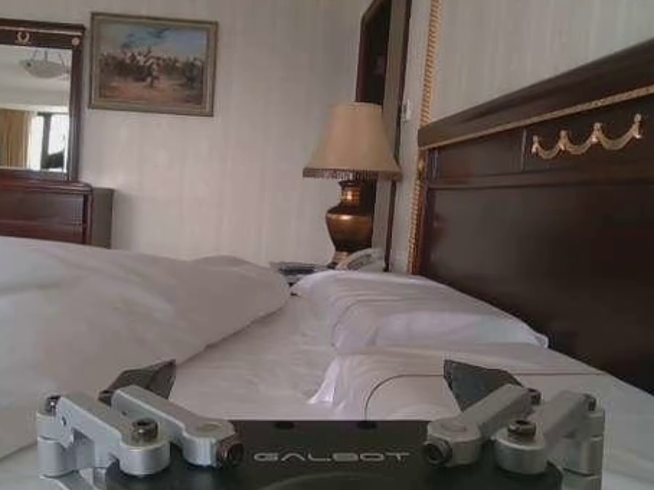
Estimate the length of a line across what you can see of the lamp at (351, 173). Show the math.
Actual span ≈ 59.0 cm
Opposite edges: (331, 108), (371, 236)
Apparent span = √((371 - 331)² + (236 - 108)²) = 134 px
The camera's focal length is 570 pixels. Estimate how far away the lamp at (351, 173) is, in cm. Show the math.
Distance = focal length × actual span / apparent span = 570 × 59.0 / 134 = 251.0 cm
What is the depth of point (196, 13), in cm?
365.5
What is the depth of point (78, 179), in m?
3.695
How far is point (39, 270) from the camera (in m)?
0.787
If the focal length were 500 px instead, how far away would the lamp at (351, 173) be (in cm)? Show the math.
Distance = focal length × actual span / apparent span = 500 × 59.0 / 134 = 220.1 cm
